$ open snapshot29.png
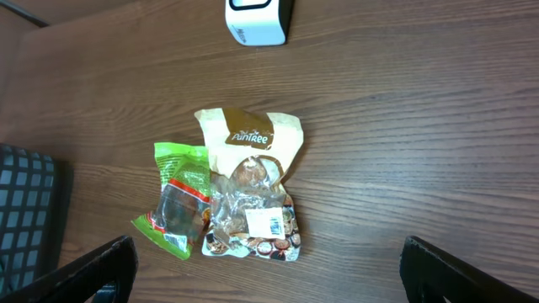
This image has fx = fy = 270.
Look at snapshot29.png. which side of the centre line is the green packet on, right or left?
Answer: left
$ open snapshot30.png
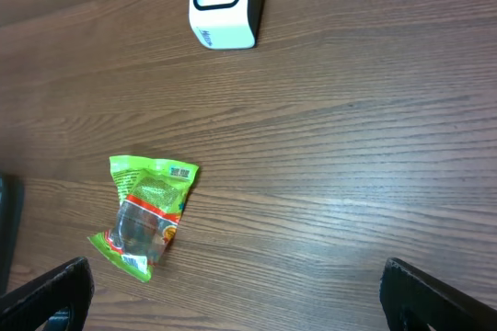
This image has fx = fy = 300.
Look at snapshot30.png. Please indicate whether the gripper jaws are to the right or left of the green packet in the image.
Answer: right
